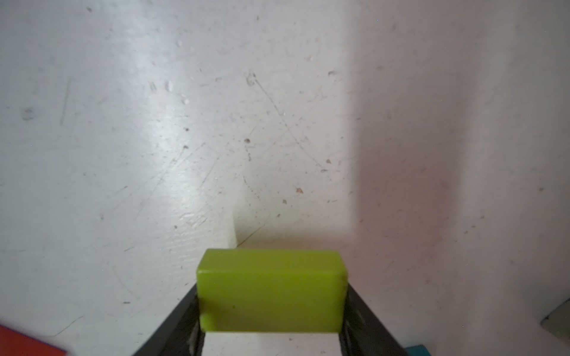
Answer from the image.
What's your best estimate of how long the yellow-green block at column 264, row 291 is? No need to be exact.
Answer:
60 millimetres.
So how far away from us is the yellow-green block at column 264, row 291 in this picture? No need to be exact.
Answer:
79 millimetres.
